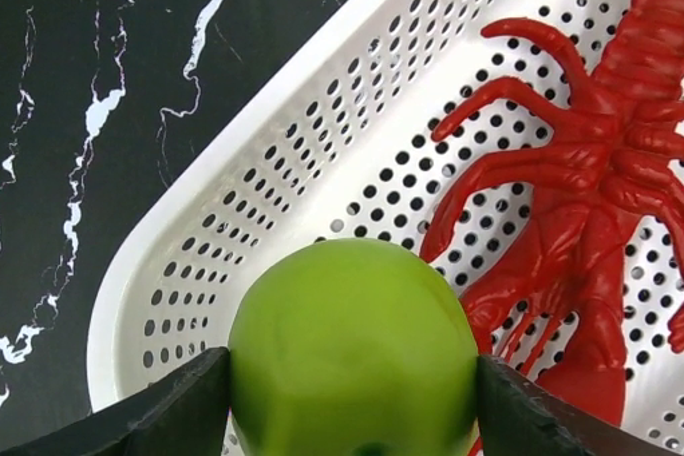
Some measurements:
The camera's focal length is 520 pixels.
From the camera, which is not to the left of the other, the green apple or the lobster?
the lobster
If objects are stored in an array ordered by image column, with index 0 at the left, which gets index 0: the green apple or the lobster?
the green apple
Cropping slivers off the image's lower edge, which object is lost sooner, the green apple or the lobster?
the green apple
